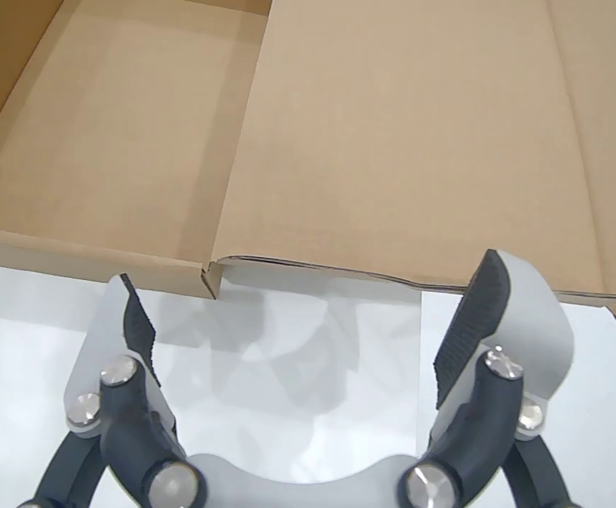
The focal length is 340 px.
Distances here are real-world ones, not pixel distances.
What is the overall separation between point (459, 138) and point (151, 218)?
216 mm

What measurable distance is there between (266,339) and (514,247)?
159mm

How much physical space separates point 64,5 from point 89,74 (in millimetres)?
92

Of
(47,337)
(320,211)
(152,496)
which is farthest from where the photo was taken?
(47,337)

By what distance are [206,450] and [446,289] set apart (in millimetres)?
166

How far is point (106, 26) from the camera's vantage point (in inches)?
11.52

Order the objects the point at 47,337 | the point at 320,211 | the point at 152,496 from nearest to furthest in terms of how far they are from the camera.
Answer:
the point at 152,496 < the point at 320,211 < the point at 47,337

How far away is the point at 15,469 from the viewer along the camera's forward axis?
19.8 cm

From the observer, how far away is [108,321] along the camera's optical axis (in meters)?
0.09

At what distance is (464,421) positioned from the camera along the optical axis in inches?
2.72

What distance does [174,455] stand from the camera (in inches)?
2.66

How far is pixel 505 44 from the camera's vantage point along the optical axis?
0.731ft

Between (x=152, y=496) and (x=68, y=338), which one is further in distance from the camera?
(x=68, y=338)

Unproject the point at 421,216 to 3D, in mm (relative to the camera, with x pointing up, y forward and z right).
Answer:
(19, 186, 61)

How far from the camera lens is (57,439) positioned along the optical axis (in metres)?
0.20

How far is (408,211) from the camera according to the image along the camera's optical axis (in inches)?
7.38

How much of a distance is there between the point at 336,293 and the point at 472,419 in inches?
6.81

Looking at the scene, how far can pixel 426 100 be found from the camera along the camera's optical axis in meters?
0.21

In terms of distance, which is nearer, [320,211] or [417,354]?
[320,211]

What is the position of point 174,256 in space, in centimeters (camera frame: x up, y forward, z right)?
(-0.3, 24.3, -9.5)

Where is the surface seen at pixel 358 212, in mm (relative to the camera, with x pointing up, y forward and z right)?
(21, 187, 27)

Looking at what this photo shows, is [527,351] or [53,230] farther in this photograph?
[53,230]

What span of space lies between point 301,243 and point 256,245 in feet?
0.08
